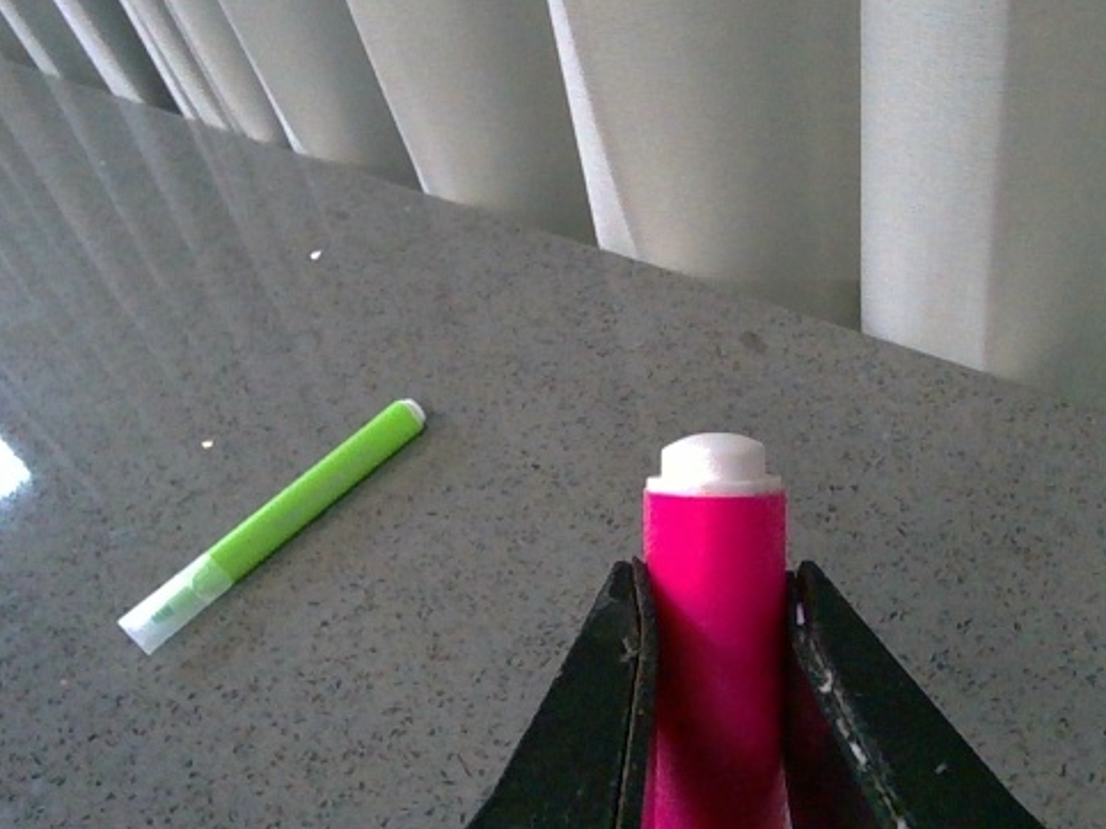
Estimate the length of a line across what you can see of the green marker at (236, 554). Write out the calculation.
True span ~ 13.5 cm
Edge pixels: (133, 637), (419, 409)
Span in pixels = sqrt((419 - 133)**2 + (637 - 409)**2) = 366 px
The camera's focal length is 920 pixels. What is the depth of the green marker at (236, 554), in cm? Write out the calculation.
Distance from the camera = focal length * true span / span in pixels = 920 * 13.5 / 366 = 33.9 cm
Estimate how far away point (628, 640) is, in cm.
8.2
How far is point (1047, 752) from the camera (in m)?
0.24
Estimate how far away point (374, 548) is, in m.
0.34
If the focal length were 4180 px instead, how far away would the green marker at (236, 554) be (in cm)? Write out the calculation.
Distance from the camera = focal length * true span / span in pixels = 4180 * 13.5 / 366 = 154.2 cm
